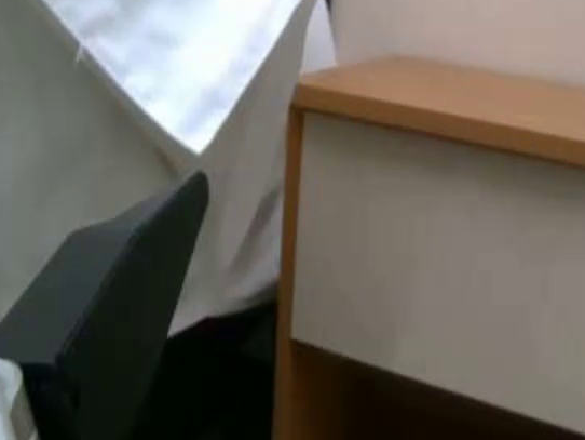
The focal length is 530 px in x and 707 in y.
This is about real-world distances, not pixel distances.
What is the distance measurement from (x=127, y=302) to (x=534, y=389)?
13.92 inches

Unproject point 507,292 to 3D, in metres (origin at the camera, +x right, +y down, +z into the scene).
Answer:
(0.154, 0.039, 0.364)

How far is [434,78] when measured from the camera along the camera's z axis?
507 millimetres

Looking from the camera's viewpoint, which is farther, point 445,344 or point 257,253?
point 257,253

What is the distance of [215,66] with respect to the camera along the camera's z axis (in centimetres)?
16.9

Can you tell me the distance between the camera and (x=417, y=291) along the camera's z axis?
1.301 feet

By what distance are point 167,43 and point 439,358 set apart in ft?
0.988

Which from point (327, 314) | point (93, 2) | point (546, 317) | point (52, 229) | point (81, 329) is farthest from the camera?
point (327, 314)

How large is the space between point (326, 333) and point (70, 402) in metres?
0.370

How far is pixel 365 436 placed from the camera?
2.327ft

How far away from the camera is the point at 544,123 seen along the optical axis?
345mm

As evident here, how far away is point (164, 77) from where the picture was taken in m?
0.168

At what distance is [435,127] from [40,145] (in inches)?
9.10

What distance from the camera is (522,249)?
0.352 metres

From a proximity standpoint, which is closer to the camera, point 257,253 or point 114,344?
point 114,344

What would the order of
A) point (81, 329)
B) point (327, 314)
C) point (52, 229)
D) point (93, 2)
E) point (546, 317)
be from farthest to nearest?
point (327, 314), point (546, 317), point (52, 229), point (93, 2), point (81, 329)

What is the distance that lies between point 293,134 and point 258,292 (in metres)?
0.128

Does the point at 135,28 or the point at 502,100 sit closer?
the point at 135,28

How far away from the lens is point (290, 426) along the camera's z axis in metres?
0.484

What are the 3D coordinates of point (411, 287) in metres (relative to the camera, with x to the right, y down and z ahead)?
(0.091, 0.038, 0.398)

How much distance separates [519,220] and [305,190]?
0.538ft

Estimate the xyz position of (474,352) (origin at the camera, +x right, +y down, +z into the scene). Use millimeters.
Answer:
(137, 75, 386)

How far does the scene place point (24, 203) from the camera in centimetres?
24.0
